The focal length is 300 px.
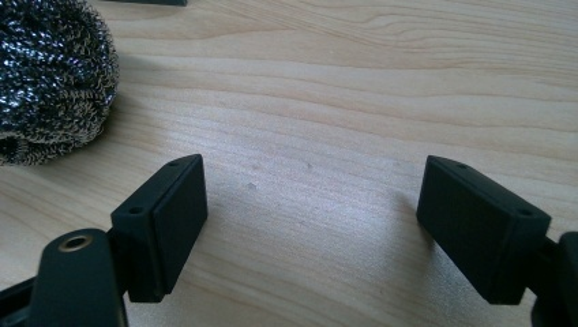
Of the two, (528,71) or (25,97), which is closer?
(25,97)

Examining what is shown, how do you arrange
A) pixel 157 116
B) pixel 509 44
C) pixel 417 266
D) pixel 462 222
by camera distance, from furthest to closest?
pixel 509 44, pixel 157 116, pixel 417 266, pixel 462 222

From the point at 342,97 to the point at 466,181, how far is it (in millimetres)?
67

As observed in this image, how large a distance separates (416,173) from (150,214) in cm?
9.1

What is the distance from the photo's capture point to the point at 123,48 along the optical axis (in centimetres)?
14.1

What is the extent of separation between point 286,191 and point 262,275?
0.03 meters

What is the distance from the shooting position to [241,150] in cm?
11.5

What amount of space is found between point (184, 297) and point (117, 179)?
0.167ft

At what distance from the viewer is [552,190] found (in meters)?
0.11

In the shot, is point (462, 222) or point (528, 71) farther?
point (528, 71)

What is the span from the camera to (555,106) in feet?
0.41

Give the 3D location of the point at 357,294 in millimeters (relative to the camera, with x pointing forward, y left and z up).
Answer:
(91, -21, -41)

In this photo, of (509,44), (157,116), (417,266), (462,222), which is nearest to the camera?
(462,222)

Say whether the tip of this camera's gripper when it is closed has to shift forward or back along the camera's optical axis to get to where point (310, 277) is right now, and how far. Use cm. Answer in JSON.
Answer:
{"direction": "back", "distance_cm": 1.9}

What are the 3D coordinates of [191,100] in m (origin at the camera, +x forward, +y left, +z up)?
(0.126, 0.041, 0.027)

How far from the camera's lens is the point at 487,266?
0.216 ft

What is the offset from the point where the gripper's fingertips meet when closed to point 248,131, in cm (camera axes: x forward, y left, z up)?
(0.7, 2.5, 1.9)

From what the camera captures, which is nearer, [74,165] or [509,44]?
[74,165]

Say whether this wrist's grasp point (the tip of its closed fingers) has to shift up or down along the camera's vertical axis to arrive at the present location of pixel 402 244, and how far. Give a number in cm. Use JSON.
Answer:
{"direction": "down", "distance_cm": 2.1}

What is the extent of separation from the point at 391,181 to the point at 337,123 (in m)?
0.03

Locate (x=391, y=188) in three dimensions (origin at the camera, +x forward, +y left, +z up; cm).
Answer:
(10.8, -3.8, -0.9)

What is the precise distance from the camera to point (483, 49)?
0.465 feet

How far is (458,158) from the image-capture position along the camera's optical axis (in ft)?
0.37

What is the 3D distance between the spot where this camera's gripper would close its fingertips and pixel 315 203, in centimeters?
1.1

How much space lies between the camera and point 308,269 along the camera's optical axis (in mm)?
94

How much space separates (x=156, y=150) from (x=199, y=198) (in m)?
0.04

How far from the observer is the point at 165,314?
0.09 metres
